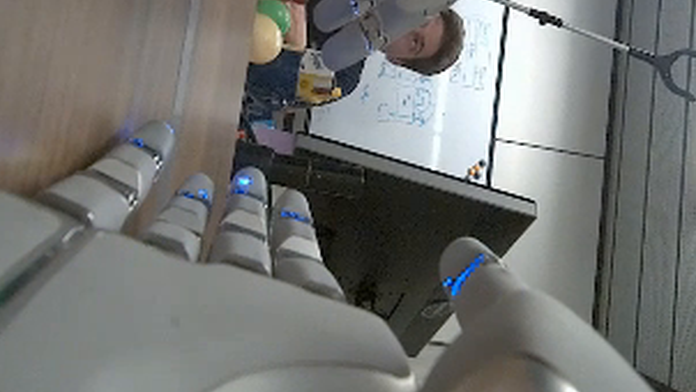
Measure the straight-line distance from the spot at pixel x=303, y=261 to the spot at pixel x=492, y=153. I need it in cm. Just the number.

225.2

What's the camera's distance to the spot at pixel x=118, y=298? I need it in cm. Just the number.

6.7

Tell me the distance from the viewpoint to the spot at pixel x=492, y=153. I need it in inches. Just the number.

89.4

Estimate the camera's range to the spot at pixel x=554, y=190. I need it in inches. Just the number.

93.2

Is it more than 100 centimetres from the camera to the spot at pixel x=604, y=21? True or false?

True.

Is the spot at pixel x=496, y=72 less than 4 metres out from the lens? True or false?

True.

